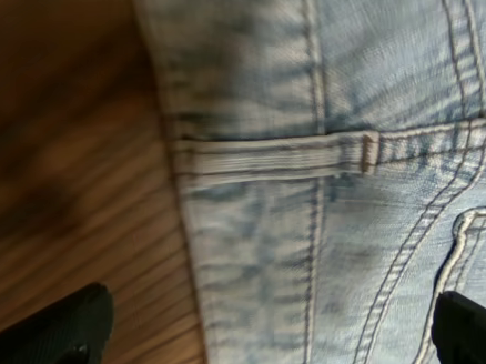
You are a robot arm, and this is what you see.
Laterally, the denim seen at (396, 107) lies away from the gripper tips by 4.1 cm right.
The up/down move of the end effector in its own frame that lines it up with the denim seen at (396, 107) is 4.0 cm up.
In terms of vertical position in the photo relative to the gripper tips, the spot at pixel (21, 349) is further down.
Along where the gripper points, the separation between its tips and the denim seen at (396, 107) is 4.7 cm.
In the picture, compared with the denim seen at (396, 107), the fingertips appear lower.
